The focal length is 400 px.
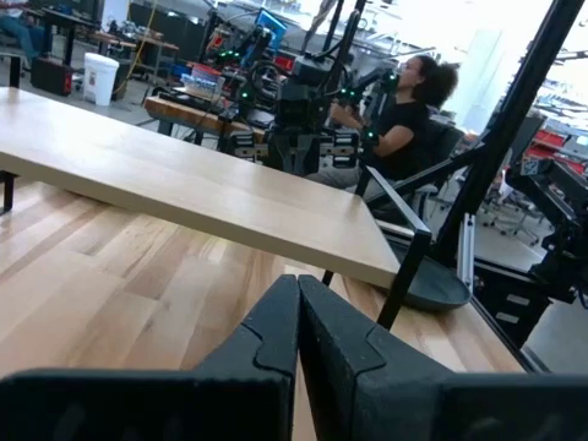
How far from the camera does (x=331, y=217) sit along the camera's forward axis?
0.332m

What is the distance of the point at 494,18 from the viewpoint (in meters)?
3.376

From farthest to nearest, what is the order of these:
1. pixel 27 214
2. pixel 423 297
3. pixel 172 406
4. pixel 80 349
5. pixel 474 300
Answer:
pixel 474 300 > pixel 423 297 > pixel 27 214 > pixel 80 349 > pixel 172 406

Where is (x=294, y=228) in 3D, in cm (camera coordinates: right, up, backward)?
(0.0, -0.6, -27.8)

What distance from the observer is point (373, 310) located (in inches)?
20.91

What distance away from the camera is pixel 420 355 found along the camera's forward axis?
2.50 inches

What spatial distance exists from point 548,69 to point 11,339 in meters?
0.817

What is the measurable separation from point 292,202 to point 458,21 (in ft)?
12.336

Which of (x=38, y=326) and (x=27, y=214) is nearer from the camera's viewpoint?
(x=38, y=326)

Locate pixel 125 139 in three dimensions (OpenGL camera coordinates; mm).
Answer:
(-156, 75, -356)

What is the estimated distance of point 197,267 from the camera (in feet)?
1.600

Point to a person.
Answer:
[397, 110]

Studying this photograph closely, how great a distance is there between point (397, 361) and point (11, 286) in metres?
0.400

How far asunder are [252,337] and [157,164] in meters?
0.275

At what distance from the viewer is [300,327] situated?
0.277 ft

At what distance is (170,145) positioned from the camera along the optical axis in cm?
39.4

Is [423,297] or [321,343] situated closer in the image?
[321,343]

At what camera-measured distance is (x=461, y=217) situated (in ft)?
2.554
